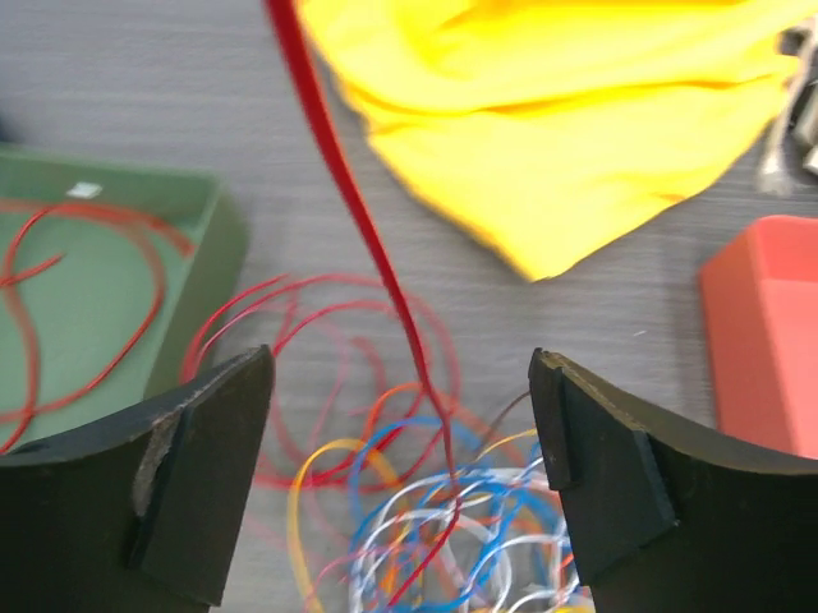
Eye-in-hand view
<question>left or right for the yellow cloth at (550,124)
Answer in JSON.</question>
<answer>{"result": "right"}</answer>
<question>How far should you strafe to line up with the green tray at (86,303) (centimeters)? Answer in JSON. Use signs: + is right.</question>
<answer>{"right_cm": -19.7}</answer>
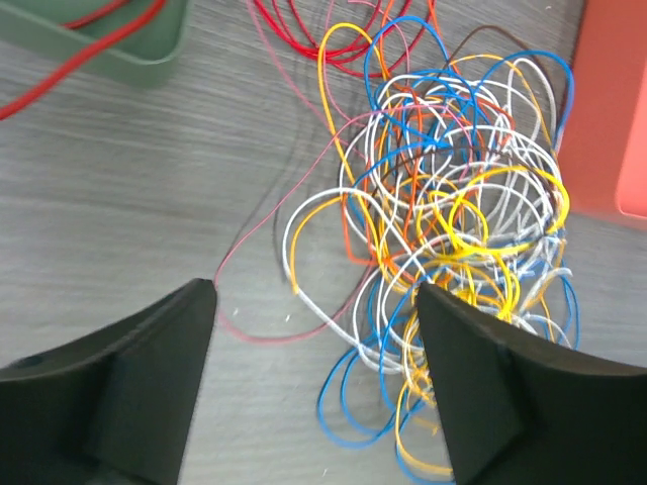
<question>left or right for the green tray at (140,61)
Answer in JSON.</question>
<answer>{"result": "left"}</answer>
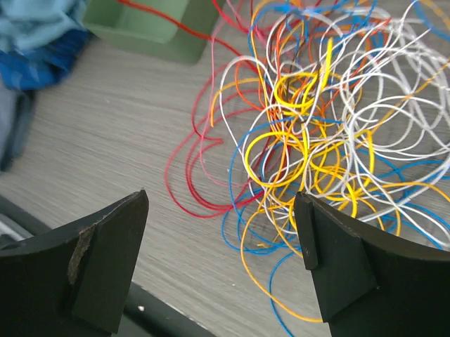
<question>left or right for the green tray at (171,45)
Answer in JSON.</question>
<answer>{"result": "left"}</answer>
